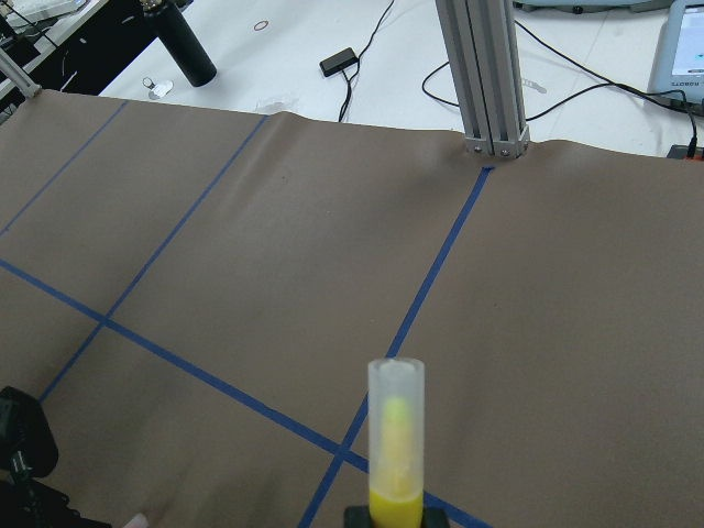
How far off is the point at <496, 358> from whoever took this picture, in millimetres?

About 460 millimetres.

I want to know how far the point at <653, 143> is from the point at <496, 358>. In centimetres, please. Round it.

About 40 centimetres.

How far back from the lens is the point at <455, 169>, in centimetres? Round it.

About 61 centimetres.

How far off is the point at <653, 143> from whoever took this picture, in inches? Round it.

About 26 inches.

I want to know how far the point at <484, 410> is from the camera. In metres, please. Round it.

About 0.44 metres.

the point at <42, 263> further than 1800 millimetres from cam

No.

